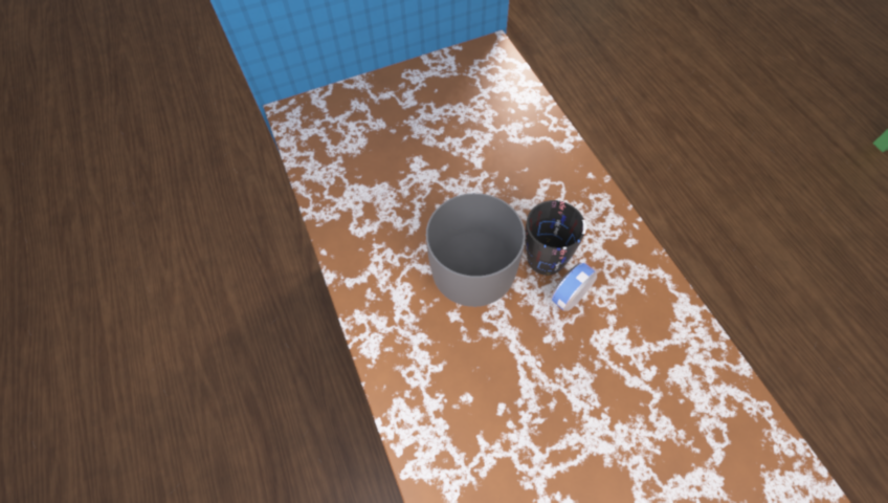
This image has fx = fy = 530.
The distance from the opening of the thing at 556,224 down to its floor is 112mm.
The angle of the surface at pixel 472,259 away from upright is 90 degrees.
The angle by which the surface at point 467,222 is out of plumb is 3 degrees.
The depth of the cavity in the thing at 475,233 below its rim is 116mm.
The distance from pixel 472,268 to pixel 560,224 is 176mm.
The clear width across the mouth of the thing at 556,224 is 91mm.
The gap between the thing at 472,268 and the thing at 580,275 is 69mm.
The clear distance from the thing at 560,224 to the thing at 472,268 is 6mm.
